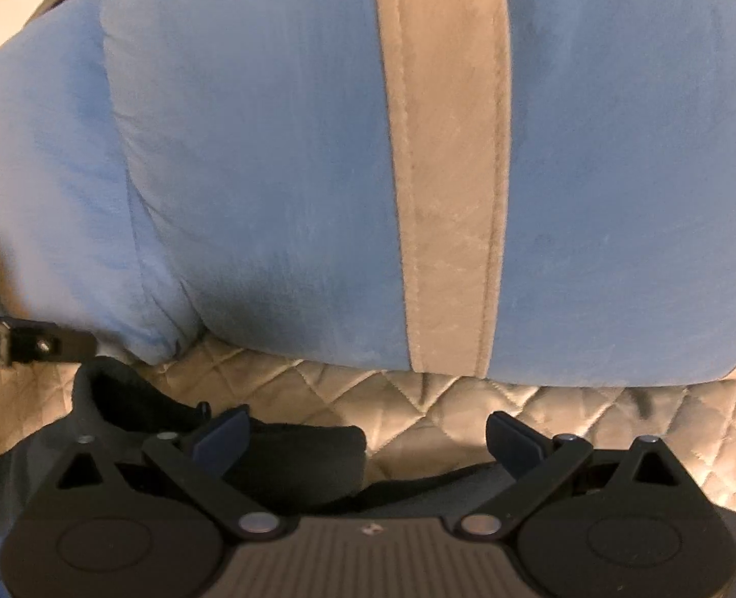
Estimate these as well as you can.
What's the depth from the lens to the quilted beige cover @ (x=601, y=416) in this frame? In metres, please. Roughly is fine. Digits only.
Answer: 0.20
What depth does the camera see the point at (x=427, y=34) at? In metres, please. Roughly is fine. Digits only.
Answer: 0.11
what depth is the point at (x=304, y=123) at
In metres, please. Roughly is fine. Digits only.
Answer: 0.14
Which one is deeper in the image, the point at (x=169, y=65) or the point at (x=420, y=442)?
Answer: point at (x=420, y=442)
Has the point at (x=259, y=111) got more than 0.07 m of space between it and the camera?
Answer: Yes
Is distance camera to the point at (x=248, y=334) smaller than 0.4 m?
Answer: Yes
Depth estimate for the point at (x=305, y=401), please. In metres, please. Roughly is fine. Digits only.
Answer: 0.24
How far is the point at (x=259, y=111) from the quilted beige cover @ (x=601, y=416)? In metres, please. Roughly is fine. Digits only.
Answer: 0.25
